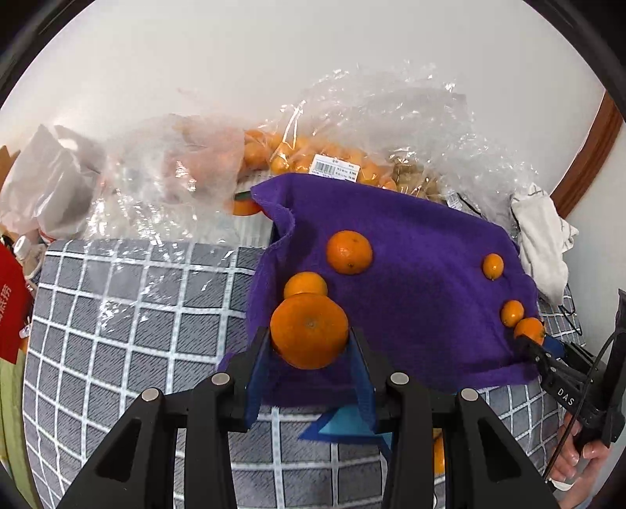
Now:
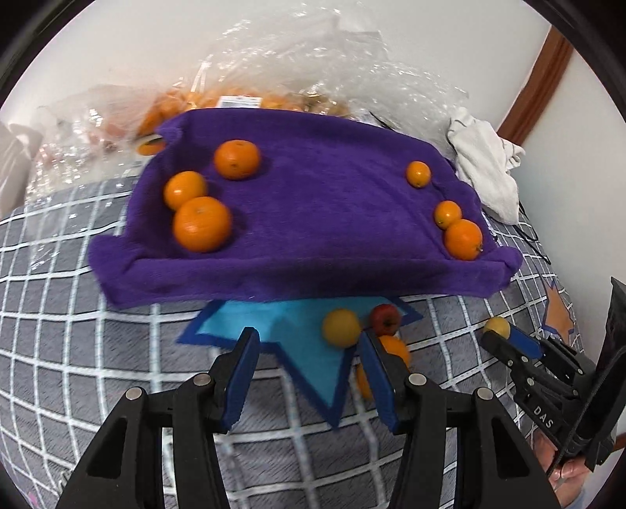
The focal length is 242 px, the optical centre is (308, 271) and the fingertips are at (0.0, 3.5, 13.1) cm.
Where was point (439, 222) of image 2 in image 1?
[504, 322]
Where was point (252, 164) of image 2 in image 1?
[366, 263]
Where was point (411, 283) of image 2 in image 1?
[477, 381]
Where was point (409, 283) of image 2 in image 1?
[475, 382]
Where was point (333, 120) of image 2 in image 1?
[427, 204]
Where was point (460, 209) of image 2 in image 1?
[523, 308]
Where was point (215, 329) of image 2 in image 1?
[334, 429]
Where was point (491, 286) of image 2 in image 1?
[533, 376]
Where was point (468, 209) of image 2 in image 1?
[529, 305]
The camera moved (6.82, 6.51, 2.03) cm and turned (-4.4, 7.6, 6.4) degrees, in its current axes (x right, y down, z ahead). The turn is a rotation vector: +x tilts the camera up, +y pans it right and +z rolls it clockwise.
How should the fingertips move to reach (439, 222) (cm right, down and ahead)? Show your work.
In image 1: (504, 322)
Lens distortion: too large to triangulate
Depth: about 22.6 cm
Right of the camera: about 13.8 cm
Down from the camera: about -5.1 cm
Offset = (right, down, depth) - fingertips = (13.8, -5.1, 22.6) - (0.0, 3.5, 13.1) = (13.8, -8.6, 9.5) cm
Would the fingertips close on that exact spot? no
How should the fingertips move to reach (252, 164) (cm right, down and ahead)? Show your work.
In image 1: (366, 263)
Lens distortion: too large to triangulate
Depth: about 18.9 cm
Right of the camera: about -4.8 cm
Down from the camera: about -9.2 cm
Offset = (right, down, depth) - fingertips = (-4.8, -9.2, 18.9) - (0.0, 3.5, 13.1) = (-4.8, -12.7, 5.8) cm
Would the fingertips close on that exact spot? no
